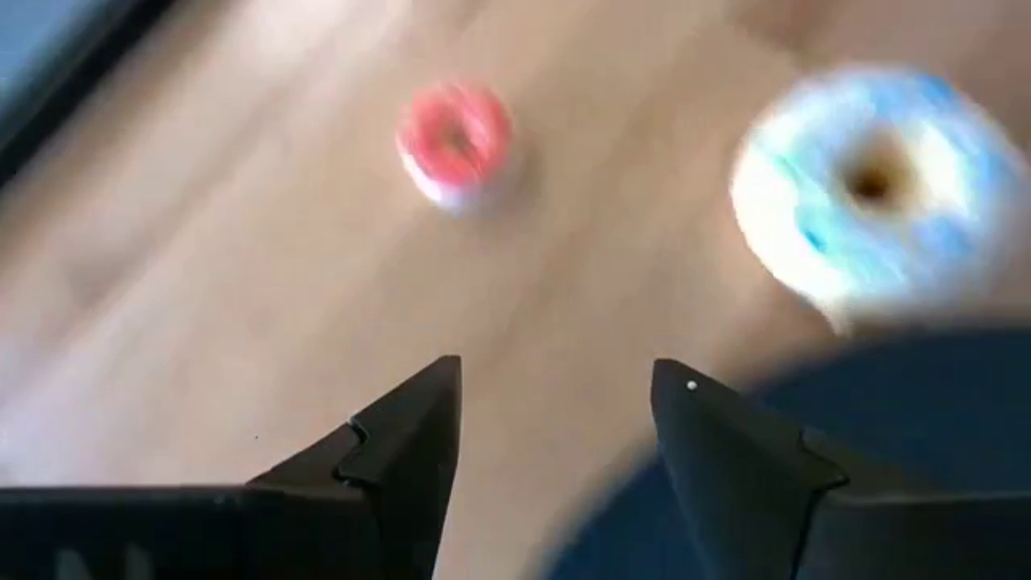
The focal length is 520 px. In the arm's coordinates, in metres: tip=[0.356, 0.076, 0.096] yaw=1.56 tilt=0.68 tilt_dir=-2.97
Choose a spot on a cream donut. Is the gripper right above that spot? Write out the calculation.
Cream donut: pixel (870, 179)
Going straight down, the gripper lands at: (583, 420)
Offset right in the image ≈ 0.101 m
Offset up in the image ≈ 0.076 m
Image right, in the arm's axes = (cos(yaw), sin(yaw)) = (cos(1.56), sin(1.56)) = (0.011, 1.000)
Image up, in the arm's axes = (-sin(yaw), cos(yaw)) = (-1.000, 0.011)
Move = offset right · image right + offset up · image up = 0.101 · (0.011, 1.000) + 0.076 · (-1.000, 0.011) = (-0.075, 0.102) m
Goal = tip + move = (0.356, 0.076) + (-0.075, 0.102) = (0.281, 0.178) m
Length of the move = √((-0.075)² + 0.102²) = 0.127 m
Lined up (within 0.02 m)? 0.127 ≥ 0.02, so no
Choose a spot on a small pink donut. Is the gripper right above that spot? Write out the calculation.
Small pink donut: pixel (455, 142)
Going straight down, the gripper lands at: (583, 420)
Offset right in the image ≈ -0.047 m
Offset up in the image ≈ 0.108 m
Image right, in the arm's axes = (cos(yaw), sin(yaw)) = (cos(1.56), sin(1.56)) = (0.011, 1.000)
Image up, in the arm's axes = (-sin(yaw), cos(yaw)) = (-1.000, 0.011)
Move = offset right · image right + offset up · image up = -0.047 · (0.011, 1.000) + 0.108 · (-1.000, 0.011) = (-0.109, -0.046) m
Goal = tip + move = (0.356, 0.076) + (-0.109, -0.046) = (0.247, 0.030) m
Length of the move = √((-0.109)² + (-0.046)²) = 0.118 m
Lined up (within 0.02 m)? 0.118 ≥ 0.02, so no
